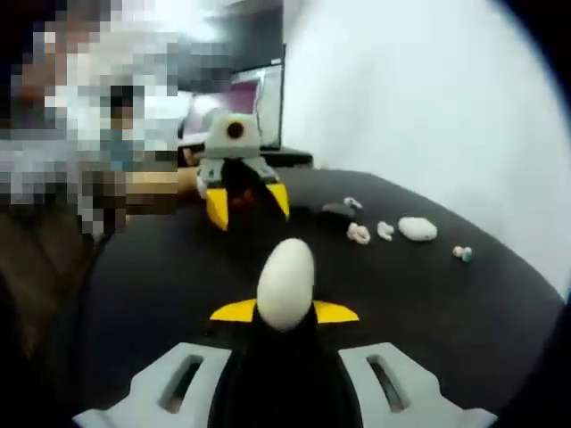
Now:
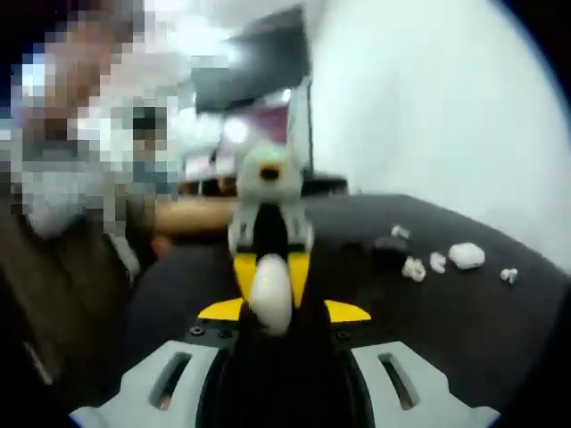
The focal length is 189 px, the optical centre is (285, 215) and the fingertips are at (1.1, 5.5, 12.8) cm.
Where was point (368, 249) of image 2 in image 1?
[316, 212]
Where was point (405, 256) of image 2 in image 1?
[350, 221]
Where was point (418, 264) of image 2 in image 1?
[363, 229]
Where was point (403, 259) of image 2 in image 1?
[348, 222]
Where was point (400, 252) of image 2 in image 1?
[345, 217]
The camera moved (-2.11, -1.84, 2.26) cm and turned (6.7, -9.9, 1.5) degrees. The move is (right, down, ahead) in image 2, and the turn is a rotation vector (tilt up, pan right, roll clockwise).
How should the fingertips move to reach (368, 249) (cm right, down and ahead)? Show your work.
Match in image 1: (316, 212)
Lens distortion: too large to triangulate
Estimated depth ≈ 24.3 cm
Right of the camera ≈ 11.6 cm
Down from the camera ≈ 4.8 cm
From the fingertips = (right, down, depth) − fingertips = (11.6, 4.8, 24.3) − (1.1, 5.5, 12.8) = (10.5, -0.7, 11.5) cm
Between the fingers? no
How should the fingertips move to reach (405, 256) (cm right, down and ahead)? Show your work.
Match in image 1: (350, 221)
Lens distortion: too large to triangulate
Estimated depth ≈ 19.3 cm
Right of the camera ≈ 14.6 cm
Down from the camera ≈ 5.0 cm
From the fingertips = (right, down, depth) − fingertips = (14.6, 5.0, 19.3) − (1.1, 5.5, 12.8) = (13.5, -0.5, 6.5) cm
Between the fingers? no
